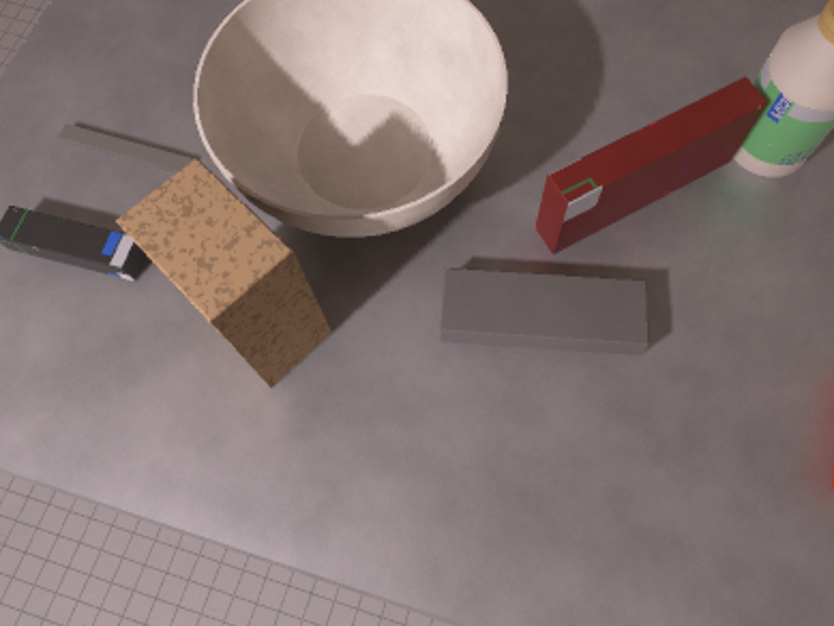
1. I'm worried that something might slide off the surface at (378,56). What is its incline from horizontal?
~46 degrees
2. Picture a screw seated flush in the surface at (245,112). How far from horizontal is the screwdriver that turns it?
~34 degrees
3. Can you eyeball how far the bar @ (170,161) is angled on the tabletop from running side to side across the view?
~18 degrees
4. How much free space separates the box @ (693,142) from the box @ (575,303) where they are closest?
~0.021 meters
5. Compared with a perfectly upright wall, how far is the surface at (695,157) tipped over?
~0 degrees
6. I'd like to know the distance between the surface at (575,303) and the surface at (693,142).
~0.110 meters
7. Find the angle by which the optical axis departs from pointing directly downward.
~19 degrees
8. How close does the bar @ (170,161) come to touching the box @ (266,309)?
~0.075 meters
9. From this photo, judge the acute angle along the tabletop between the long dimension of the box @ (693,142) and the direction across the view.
~28 degrees
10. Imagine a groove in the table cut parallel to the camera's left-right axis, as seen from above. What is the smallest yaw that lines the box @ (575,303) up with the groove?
~5 degrees
